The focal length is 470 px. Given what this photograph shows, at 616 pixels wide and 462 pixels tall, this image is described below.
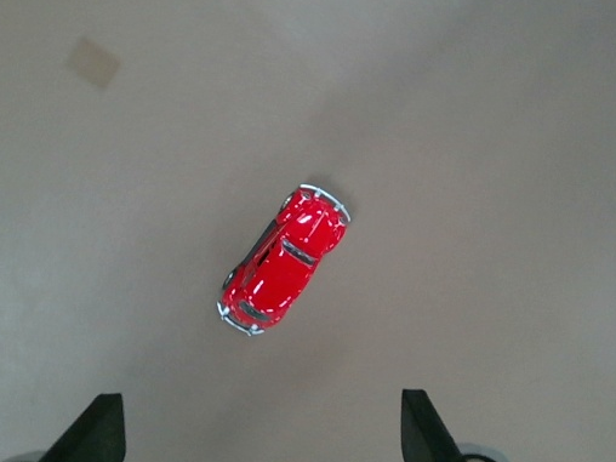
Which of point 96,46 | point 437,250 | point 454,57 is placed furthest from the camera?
point 437,250

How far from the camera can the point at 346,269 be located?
35.3 cm

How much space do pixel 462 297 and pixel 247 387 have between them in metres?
0.18

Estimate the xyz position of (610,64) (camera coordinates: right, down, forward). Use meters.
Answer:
(0.218, -0.120, 0.341)

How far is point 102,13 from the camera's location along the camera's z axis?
0.946 feet

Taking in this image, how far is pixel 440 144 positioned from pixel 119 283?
0.25 m

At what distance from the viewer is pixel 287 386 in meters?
0.37

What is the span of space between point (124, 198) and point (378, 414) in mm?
261

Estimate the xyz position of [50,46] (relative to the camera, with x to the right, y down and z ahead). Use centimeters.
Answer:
(-16.3, -11.7, 28.9)

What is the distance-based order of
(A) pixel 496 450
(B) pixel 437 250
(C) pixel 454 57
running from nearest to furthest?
1. (C) pixel 454 57
2. (B) pixel 437 250
3. (A) pixel 496 450

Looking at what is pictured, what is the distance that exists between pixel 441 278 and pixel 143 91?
0.25 metres

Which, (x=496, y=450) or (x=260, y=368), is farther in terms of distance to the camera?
(x=496, y=450)

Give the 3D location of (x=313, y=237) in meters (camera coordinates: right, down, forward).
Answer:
(0.004, 0.004, 0.318)

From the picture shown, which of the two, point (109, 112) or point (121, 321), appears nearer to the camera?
point (109, 112)

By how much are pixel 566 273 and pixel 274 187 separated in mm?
243

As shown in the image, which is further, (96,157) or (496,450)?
(496,450)

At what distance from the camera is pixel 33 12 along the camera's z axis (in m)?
0.28

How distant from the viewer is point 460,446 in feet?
1.33

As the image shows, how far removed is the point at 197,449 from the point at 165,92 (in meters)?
0.27

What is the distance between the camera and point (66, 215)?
1.035ft

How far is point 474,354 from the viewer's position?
386mm

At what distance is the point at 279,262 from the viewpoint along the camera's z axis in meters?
0.31

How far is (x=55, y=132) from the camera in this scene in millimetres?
301
